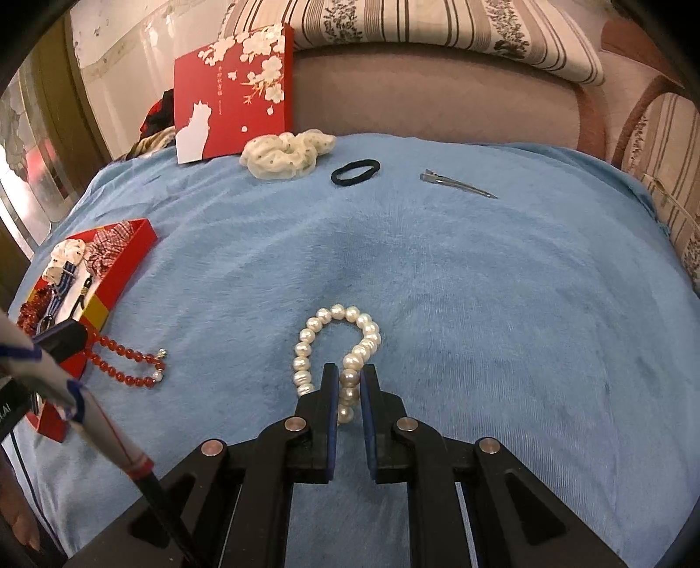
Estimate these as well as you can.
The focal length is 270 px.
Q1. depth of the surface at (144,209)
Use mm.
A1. 307 millimetres

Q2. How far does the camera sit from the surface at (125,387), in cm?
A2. 14.7 centimetres

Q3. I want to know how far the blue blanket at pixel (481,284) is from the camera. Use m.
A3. 0.177 metres

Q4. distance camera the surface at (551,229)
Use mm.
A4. 202 millimetres

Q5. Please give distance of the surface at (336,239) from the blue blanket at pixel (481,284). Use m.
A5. 0.118 metres

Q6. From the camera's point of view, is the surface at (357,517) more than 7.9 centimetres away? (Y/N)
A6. Y

